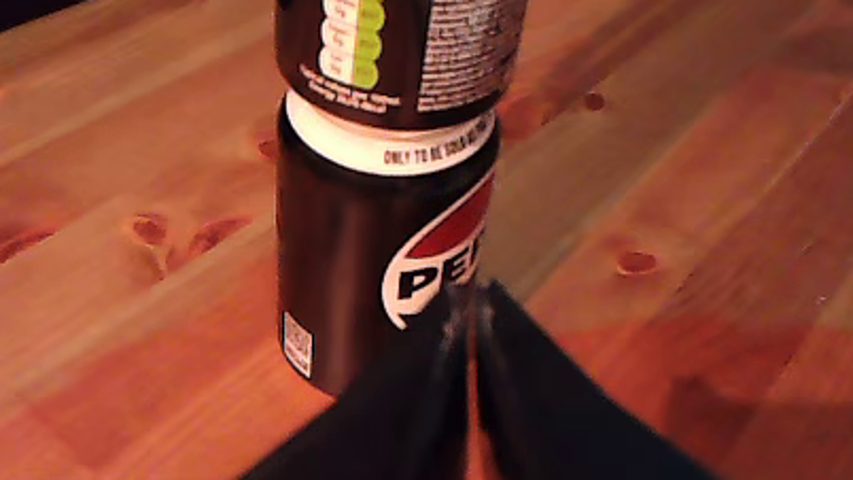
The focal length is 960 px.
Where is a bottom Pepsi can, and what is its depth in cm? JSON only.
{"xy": [383, 209], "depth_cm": 25.5}
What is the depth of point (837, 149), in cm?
44.8
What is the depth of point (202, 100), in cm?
43.0
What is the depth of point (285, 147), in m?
0.264
